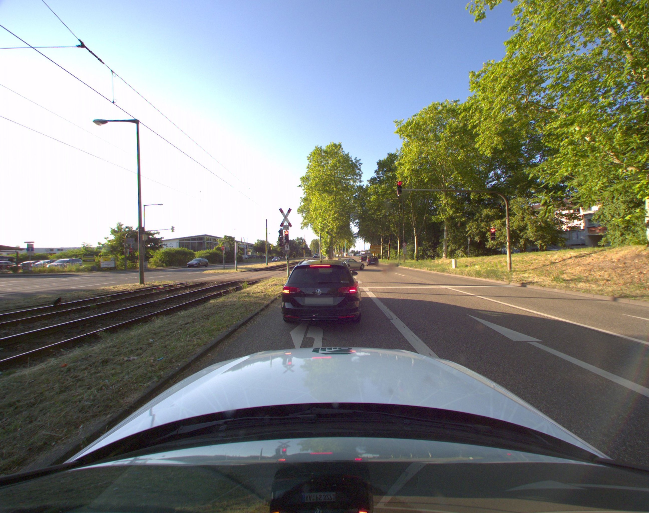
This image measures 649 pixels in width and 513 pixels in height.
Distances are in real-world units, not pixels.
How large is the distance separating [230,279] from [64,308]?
842 centimetres

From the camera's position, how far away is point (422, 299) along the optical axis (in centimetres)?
845

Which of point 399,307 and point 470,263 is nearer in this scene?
point 399,307

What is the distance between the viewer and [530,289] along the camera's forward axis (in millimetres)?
10322

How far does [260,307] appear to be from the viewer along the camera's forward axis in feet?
22.5

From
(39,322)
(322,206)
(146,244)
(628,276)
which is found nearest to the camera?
(39,322)

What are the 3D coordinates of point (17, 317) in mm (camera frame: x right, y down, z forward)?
(-9581, 1887, 7473)

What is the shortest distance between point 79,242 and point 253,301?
210 feet

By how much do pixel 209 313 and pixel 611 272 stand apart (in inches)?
642

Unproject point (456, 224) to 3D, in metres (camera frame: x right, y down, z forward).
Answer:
(18.30, -4.28, 34.89)

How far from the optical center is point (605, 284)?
979 centimetres

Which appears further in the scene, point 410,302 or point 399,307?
point 410,302

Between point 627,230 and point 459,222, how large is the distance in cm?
1975

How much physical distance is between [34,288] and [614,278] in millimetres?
30736

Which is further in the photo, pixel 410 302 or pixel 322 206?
pixel 322 206

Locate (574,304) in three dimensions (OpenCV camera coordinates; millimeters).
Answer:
(7250, 1441, 7183)

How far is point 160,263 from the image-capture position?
43.9 meters

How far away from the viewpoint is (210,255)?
61457 mm

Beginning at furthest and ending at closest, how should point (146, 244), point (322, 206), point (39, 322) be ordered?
1. point (146, 244)
2. point (322, 206)
3. point (39, 322)

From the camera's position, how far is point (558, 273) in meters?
12.6

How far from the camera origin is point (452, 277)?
1616cm

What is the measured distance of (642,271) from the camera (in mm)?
9957

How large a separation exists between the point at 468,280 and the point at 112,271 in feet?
139
